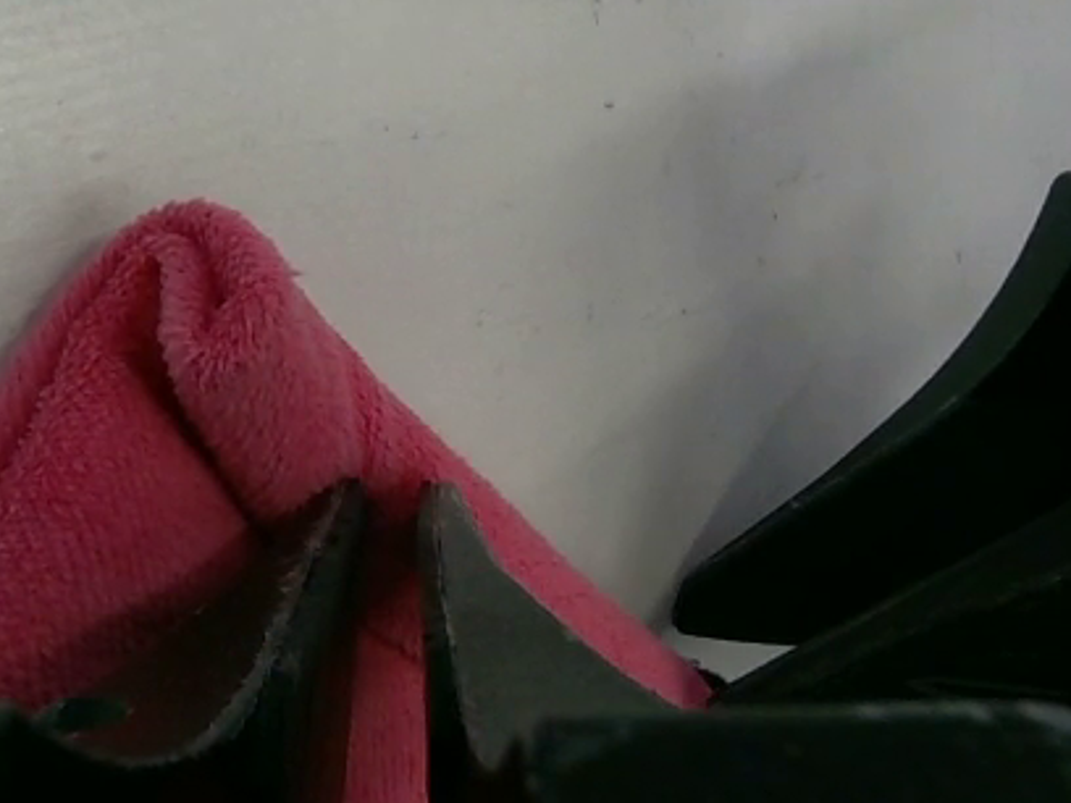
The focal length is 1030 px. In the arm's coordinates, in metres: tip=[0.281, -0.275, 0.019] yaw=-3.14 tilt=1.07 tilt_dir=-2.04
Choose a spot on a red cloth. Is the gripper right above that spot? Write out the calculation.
Red cloth: at (182, 400)
Spot straight below the gripper: (390, 497)
Error right in the picture ≈ -0.034 m
Error up in the picture ≈ 0.014 m
Picture right, in the arm's axes = (cos(yaw), sin(yaw)) = (cos(-3.14), sin(-3.14)) = (-1.000, -0.002)
Picture up, in the arm's axes = (-sin(yaw), cos(yaw)) = (0.002, -1.000)
Move = error right × picture right + error up × picture up = -0.034 × (-1.000, -0.002) + 0.014 × (0.002, -1.000) = (0.034, -0.014) m
Goal = tip + move = (0.281, -0.275) + (0.034, -0.014) = (0.315, -0.289) m
Length of the move = √(0.034² + (-0.014)²) = 0.037 m
Lined up (within 0.02 m)? 0.037 ≥ 0.02, so no
